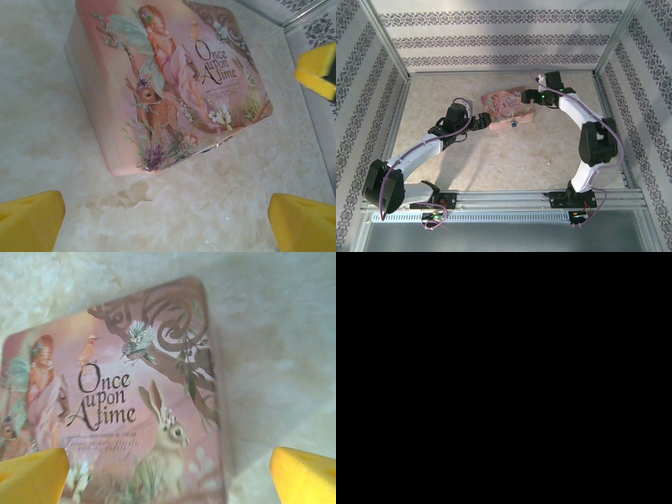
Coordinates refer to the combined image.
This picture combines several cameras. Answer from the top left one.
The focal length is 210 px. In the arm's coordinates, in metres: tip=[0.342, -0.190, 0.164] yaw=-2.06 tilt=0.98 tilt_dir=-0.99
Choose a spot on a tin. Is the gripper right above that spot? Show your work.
Tin: pixel (168, 84)
Going straight down, the gripper lands at: (79, 203)
Gap right in the picture ≈ 0.047 m
Gap up in the picture ≈ 0.112 m
Picture right, in the arm's axes = (cos(yaw), sin(yaw)) = (cos(-2.06), sin(-2.06)) = (-0.470, -0.883)
Picture up, in the arm's axes = (-sin(yaw), cos(yaw)) = (0.883, -0.470)
Move = gap right × picture right + gap up × picture up = 0.047 × (-0.470, -0.883) + 0.112 × (0.883, -0.470) = (0.077, -0.094) m
Target = tip + move = (0.342, -0.190) + (0.077, -0.094) = (0.419, -0.284) m
Length of the move = √(0.077² + (-0.094)²) = 0.122 m
Lined up (within 0.02 m)? 0.122 ≥ 0.02, so no
